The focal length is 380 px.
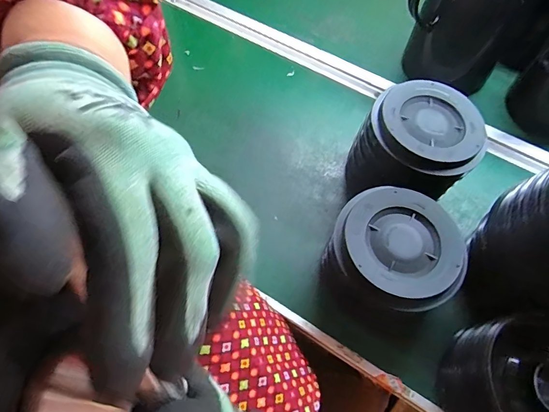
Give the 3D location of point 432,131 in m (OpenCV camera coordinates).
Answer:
(0.165, -0.077, 0.401)

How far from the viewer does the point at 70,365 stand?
0.610 feet

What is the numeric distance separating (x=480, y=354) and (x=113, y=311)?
0.35 metres

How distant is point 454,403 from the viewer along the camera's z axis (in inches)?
14.30

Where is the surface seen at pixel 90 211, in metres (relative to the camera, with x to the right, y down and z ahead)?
(-0.059, 0.002, 0.124)

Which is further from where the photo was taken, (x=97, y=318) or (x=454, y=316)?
(x=454, y=316)

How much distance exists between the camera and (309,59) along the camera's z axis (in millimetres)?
590

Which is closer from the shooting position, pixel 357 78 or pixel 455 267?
pixel 455 267

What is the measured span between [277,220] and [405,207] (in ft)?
0.49

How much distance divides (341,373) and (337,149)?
282 mm

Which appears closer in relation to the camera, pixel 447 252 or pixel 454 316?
pixel 447 252

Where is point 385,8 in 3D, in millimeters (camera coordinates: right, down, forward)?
(211, -375, 733)

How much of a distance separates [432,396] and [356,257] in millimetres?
160

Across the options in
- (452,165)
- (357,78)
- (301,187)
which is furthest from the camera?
(357,78)

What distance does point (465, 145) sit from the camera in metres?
0.39

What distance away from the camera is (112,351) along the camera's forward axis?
0.12m

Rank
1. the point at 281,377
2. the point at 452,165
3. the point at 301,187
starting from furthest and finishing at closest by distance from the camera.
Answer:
the point at 301,187 → the point at 452,165 → the point at 281,377

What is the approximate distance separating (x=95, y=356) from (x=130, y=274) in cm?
3.0

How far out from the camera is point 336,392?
46.1 cm

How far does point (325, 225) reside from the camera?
0.45 meters

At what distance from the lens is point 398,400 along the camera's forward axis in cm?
39.0

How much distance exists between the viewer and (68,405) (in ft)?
0.58

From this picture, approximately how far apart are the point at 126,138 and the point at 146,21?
0.14 m
